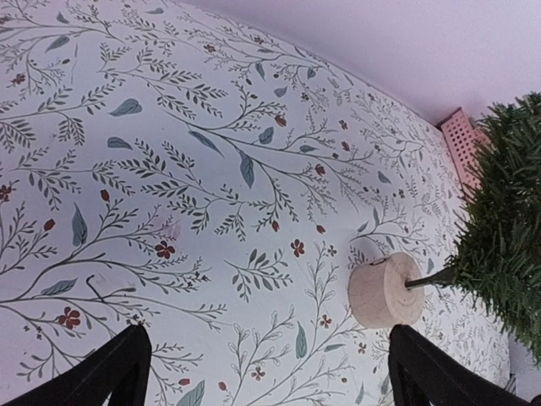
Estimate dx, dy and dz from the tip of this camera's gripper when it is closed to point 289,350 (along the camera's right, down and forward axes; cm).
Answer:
(1.9, 8.3, 13.9)

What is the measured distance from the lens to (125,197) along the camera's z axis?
20.9 centimetres

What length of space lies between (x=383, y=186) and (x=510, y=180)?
240 mm

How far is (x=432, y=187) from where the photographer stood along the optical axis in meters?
0.49

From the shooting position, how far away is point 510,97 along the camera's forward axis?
0.56m

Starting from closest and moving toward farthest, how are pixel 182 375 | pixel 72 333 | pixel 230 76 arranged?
1. pixel 72 333
2. pixel 182 375
3. pixel 230 76

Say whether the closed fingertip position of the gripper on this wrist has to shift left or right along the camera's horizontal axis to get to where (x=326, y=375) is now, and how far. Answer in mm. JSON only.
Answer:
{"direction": "right", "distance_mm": 57}

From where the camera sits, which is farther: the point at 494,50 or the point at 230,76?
the point at 494,50

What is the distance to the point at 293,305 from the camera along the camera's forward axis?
0.829ft

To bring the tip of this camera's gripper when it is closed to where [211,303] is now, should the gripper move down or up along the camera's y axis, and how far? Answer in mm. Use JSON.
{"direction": "down", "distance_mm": 30}

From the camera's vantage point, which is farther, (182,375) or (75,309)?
(182,375)

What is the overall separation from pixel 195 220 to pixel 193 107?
11.7 centimetres

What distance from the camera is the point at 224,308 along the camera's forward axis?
219 millimetres

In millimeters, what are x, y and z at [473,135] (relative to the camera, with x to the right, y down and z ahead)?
(508, -157, 575)

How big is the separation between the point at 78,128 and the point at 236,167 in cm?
15.2

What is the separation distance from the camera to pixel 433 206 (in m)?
0.47

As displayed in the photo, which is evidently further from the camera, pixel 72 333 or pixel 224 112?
pixel 224 112

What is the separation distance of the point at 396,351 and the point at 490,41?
636 millimetres

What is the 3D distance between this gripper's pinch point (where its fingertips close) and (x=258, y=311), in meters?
0.15

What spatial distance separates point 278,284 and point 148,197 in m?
0.14

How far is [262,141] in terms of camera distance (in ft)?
1.00

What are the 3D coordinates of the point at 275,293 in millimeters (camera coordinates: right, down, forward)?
(7, 84, 247)

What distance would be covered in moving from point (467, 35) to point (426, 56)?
0.10 meters

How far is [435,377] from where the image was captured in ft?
0.20

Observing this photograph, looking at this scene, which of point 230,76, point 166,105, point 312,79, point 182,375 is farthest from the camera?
point 312,79

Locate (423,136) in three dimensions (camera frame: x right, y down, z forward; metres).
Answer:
(0.342, -0.138, 0.563)

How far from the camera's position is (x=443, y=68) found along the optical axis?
0.49 metres
